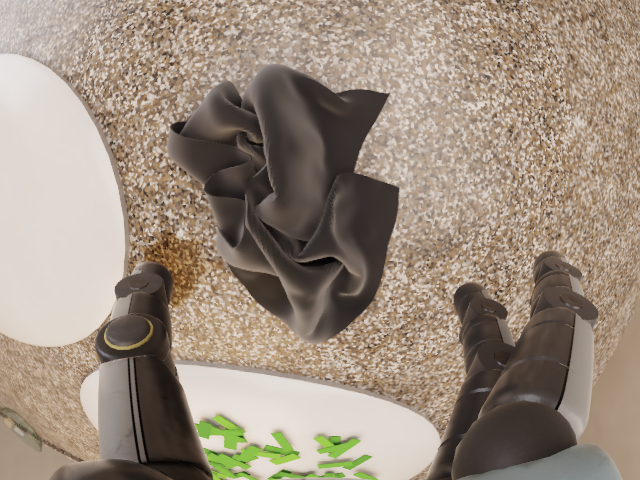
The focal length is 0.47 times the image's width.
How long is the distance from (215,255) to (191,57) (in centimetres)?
26.4

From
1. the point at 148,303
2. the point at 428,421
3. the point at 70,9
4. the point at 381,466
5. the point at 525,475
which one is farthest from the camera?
the point at 381,466

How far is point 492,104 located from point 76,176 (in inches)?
23.02

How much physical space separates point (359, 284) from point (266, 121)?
0.226m

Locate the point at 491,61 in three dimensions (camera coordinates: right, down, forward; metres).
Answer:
(0.227, -0.236, 0.302)

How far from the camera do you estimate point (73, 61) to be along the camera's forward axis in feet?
0.931

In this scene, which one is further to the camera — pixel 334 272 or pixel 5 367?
pixel 5 367

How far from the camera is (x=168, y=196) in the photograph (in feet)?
1.185

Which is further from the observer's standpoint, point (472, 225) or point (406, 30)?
point (472, 225)

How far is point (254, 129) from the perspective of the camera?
0.289 meters

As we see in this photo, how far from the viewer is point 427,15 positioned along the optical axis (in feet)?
0.934

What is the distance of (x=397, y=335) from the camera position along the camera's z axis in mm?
439

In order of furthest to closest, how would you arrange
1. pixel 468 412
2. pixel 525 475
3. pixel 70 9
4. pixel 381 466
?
pixel 381 466 → pixel 70 9 → pixel 468 412 → pixel 525 475

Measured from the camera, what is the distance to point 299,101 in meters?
0.302

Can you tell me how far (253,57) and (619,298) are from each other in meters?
0.868

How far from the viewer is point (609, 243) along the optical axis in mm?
393

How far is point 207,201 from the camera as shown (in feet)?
1.197

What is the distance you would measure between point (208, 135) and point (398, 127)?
0.223 meters

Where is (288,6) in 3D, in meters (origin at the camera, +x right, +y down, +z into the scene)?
(-0.038, -0.281, 0.283)

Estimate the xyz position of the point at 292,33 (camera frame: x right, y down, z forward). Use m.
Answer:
(-0.033, -0.245, 0.296)

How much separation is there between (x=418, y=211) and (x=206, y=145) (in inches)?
10.75

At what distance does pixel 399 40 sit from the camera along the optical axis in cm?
29.8

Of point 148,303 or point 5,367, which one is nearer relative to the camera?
point 148,303
